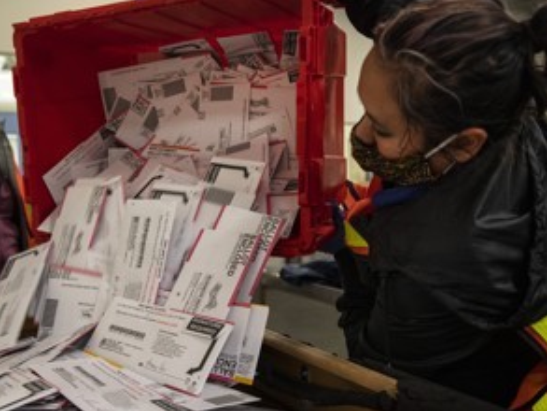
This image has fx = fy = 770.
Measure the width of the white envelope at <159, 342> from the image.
4.4 inches
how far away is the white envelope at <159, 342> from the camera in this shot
46.9 inches
